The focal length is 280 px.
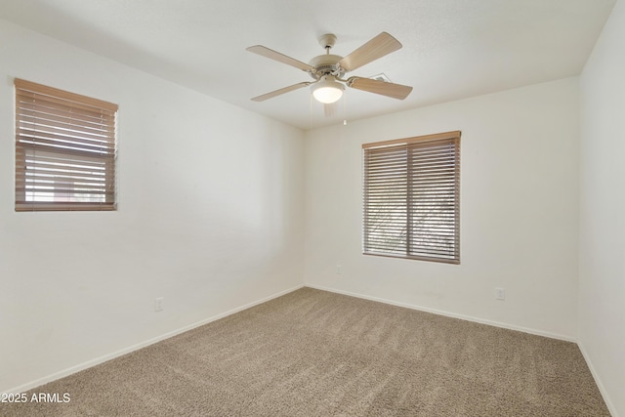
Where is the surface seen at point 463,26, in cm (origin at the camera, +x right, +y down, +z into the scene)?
(102, -122, 191)

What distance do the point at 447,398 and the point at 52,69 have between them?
3.60m

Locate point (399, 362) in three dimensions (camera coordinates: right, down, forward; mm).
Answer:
(712, 1258, 2312)

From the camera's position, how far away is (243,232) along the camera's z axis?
3.54 meters

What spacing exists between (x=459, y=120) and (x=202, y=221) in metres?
3.08

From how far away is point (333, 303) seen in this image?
373cm

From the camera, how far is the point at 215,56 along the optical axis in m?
2.30

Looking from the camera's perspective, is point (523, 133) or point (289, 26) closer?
point (289, 26)

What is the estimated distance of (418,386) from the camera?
201 cm

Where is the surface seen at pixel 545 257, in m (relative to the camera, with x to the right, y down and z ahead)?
(2.28, 0.48, 2.78)

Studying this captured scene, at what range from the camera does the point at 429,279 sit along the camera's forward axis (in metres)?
3.43

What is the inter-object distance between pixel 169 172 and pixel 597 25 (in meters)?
3.52

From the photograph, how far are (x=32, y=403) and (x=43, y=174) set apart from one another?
152cm

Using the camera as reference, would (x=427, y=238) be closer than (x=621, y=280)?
No

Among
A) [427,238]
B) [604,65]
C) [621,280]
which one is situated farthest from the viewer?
[427,238]

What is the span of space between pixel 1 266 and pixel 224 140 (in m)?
2.12

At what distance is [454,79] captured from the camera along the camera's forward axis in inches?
106

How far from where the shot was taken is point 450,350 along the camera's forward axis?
2.52 meters

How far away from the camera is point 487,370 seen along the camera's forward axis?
2.19m

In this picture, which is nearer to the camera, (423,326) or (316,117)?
(423,326)

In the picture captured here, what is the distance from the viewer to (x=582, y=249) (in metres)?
2.51

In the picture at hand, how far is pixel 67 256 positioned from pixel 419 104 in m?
3.69

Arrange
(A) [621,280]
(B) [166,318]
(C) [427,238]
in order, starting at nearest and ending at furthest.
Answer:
(A) [621,280], (B) [166,318], (C) [427,238]
